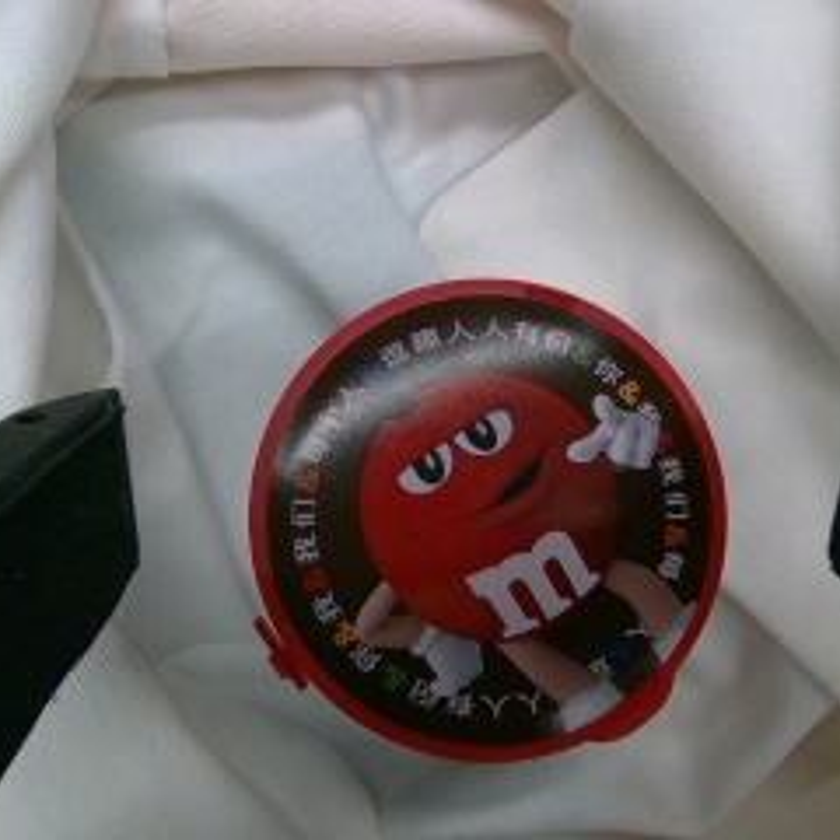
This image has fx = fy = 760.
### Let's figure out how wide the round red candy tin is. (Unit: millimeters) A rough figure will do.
62 mm

